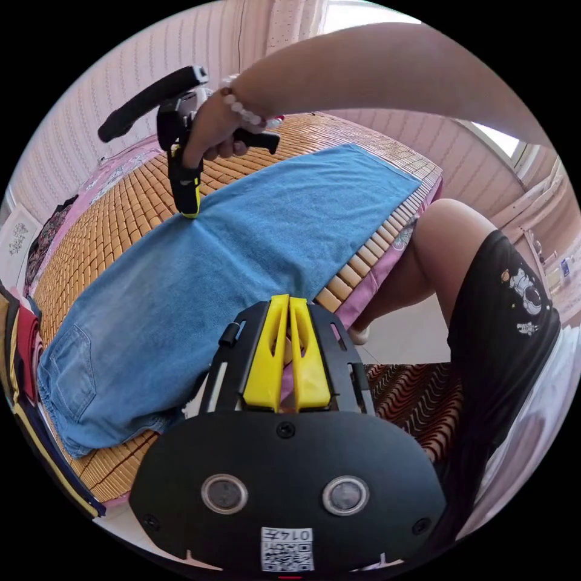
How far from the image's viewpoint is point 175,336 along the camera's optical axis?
0.172 meters

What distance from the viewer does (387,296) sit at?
0.488 m

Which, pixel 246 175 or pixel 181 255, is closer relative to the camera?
pixel 181 255

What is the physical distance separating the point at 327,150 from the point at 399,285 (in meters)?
0.488

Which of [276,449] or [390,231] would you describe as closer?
[276,449]

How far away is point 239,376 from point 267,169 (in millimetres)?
425

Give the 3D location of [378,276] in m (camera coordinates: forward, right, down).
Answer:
(0.298, 0.162, -0.037)

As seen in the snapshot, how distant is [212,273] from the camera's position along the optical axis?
0.694 feet

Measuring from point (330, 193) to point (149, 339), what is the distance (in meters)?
0.398

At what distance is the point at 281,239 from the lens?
24.5cm

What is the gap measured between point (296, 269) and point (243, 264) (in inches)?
2.80

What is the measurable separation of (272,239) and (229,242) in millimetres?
64

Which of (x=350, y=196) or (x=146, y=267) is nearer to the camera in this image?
(x=146, y=267)

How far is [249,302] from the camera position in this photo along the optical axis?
19.8 cm

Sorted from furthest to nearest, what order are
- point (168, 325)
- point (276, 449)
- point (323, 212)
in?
point (323, 212) → point (168, 325) → point (276, 449)

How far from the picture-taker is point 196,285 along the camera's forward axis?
7.93 inches

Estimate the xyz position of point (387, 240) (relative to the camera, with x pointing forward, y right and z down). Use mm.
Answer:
(291, 183, -108)

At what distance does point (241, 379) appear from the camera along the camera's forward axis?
0.067 m

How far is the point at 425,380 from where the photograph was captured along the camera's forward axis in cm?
29.6

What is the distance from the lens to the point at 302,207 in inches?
11.12

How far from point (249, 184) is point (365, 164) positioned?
1.270 feet

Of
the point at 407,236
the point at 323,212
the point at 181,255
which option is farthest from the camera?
the point at 407,236

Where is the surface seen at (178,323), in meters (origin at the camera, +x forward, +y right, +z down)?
(0.178, -0.138, 0.033)
